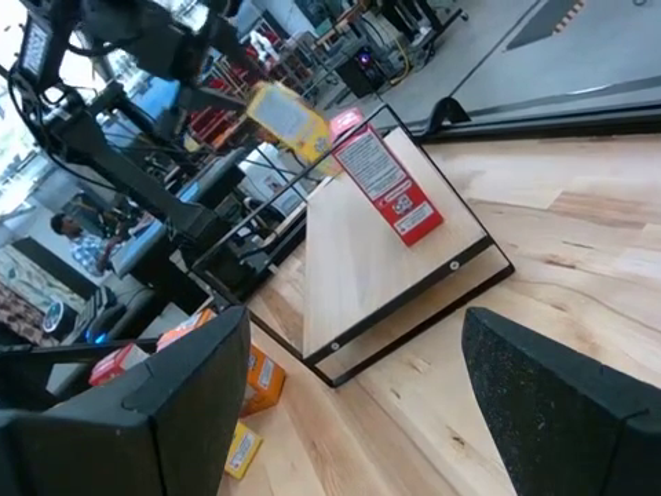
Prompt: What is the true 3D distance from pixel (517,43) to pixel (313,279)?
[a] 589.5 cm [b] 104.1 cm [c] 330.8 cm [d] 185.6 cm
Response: c

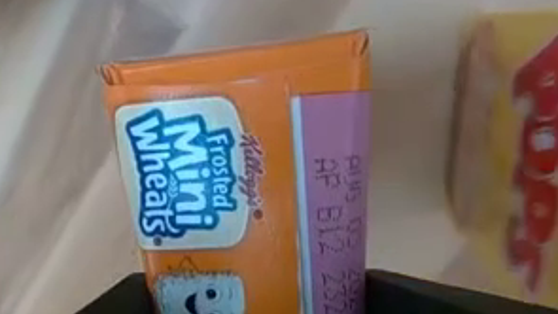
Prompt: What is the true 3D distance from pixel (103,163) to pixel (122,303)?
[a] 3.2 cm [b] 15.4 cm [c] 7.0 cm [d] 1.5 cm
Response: b

